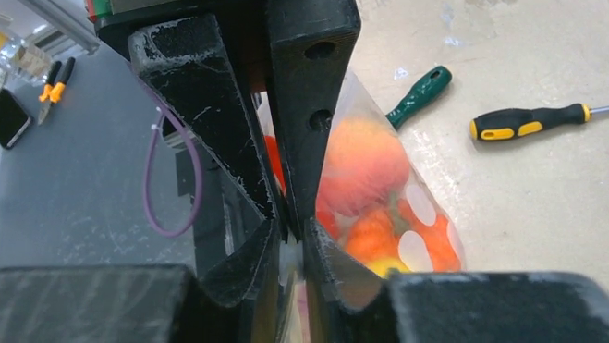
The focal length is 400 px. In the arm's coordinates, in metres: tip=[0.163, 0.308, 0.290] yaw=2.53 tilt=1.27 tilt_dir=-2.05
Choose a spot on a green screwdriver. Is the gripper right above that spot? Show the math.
Green screwdriver: pixel (429, 86)
Where the gripper would land: (297, 229)
Error right in the image ≈ 0.056 m
Error up in the image ≈ 0.207 m
Image right, in the arm's axes = (cos(yaw), sin(yaw)) = (cos(2.53), sin(2.53)) = (-0.819, 0.574)
Image up, in the arm's axes = (-sin(yaw), cos(yaw)) = (-0.574, -0.819)
Move = error right * image right + error up * image up = 0.056 * (-0.819, 0.574) + 0.207 * (-0.574, -0.819) = (-0.165, -0.137) m
New position = tip + move = (0.163, 0.308) + (-0.165, -0.137) = (-0.002, 0.171) m
Distance to move = sqrt((-0.165)^2 + (-0.137)^2) = 0.214 m
Lined up (within 0.02 m)? 0.214 >= 0.02, so no
